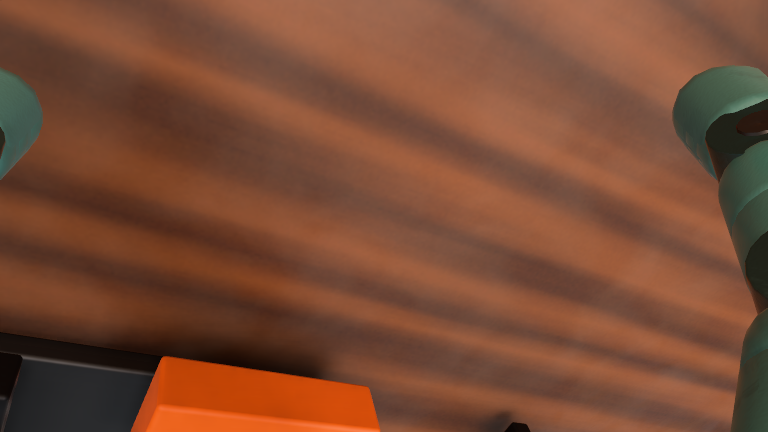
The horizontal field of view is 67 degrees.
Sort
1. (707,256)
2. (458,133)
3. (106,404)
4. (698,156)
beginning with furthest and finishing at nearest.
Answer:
(707,256) > (106,404) > (458,133) > (698,156)

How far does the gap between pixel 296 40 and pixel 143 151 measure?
0.07 meters

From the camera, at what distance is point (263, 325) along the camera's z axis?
0.26m

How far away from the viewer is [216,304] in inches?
9.80

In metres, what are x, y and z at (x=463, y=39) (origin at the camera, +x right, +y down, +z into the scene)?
(0.028, -0.063, 0.207)

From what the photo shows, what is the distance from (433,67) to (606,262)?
0.15 meters

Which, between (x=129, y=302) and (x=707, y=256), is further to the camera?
(x=707, y=256)

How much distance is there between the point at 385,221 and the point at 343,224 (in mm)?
18

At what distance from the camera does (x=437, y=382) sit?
316 mm

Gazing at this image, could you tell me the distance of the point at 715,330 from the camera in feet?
1.15

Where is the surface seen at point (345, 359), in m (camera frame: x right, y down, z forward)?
(-0.019, 0.071, 0.288)

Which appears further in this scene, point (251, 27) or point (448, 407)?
point (448, 407)

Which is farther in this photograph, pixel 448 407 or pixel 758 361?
pixel 448 407

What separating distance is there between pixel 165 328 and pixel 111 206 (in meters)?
0.07

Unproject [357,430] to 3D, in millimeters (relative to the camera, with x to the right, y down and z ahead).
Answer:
(-11, 87, 235)

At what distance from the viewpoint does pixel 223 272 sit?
0.788ft

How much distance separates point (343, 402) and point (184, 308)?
78mm

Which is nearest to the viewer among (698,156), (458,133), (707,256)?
(698,156)

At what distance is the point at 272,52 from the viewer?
7.62 inches

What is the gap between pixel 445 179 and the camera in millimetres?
240

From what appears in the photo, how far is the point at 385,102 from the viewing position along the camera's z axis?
0.21m

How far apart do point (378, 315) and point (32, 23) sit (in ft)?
0.58

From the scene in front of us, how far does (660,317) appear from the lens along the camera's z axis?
1.081ft
